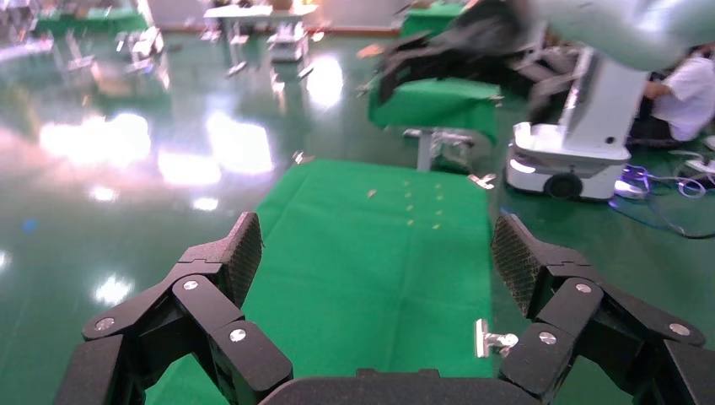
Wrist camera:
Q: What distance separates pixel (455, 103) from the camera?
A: 1.48 m
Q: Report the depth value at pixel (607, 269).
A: 1.55 m
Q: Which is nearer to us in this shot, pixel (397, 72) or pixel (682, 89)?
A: pixel (397, 72)
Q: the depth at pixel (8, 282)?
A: 1.47 m
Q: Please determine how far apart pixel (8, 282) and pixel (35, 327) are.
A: 0.33 m
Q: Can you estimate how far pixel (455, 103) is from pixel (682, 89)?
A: 1.80 m
